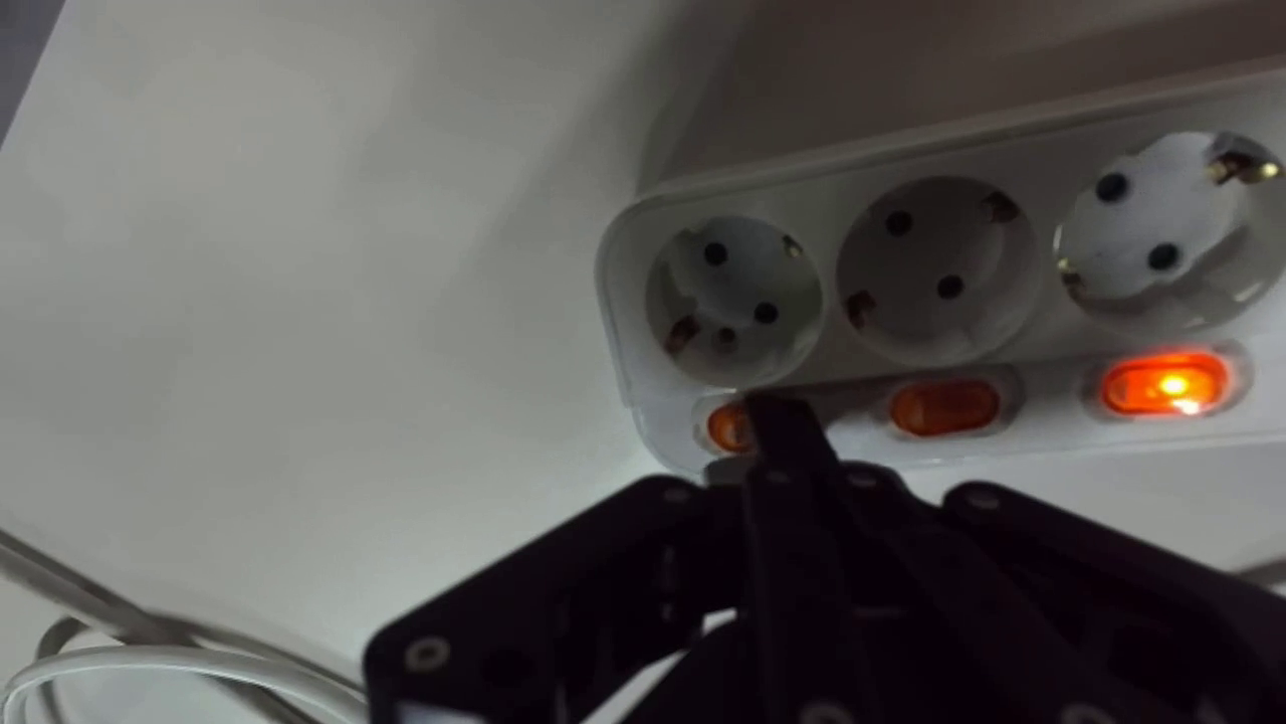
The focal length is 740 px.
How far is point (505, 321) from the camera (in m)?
0.221
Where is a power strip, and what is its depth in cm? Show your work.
Position in the image: (1020, 247)
Edge pixels: (937, 127), (968, 457)
Span in pixels = sqrt((968 - 937)^2 + (457 - 127)^2) = 331 px
Physical span ≈ 7.2 cm
Depth = focal length * physical span / span in pixels = 740 * 7.2 / 331 = 16.1 cm
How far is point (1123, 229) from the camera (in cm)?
15.5
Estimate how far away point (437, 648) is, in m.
0.086
